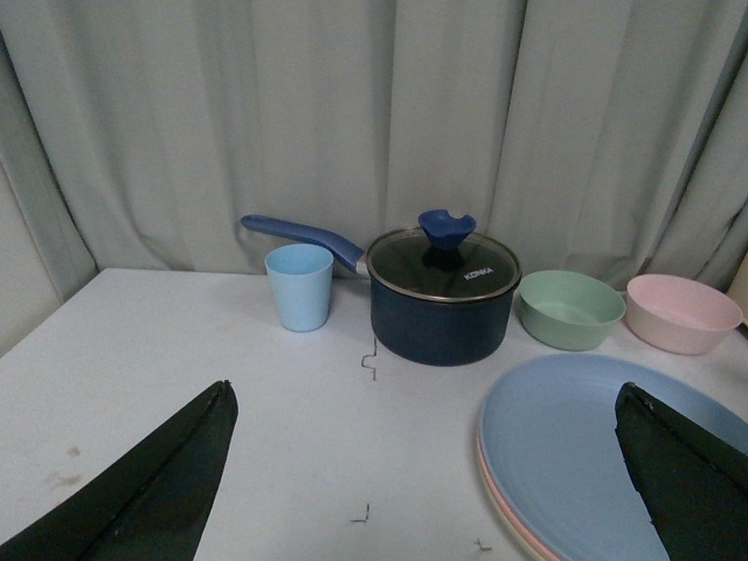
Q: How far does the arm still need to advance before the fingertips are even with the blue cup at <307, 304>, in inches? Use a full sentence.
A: Looking down the gripper's axis, the fingertips are behind the blue cup at <307, 304> by 14.5 inches.
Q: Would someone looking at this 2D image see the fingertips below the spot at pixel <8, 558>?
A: No.
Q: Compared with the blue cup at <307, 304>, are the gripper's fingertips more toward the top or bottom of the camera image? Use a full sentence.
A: The gripper's fingertips are nearer the bottom of the camera image than the blue cup at <307, 304>.
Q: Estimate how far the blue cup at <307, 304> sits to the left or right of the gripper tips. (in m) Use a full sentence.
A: Laterally, the blue cup at <307, 304> lies away from the gripper tips by 0.082 meters left.
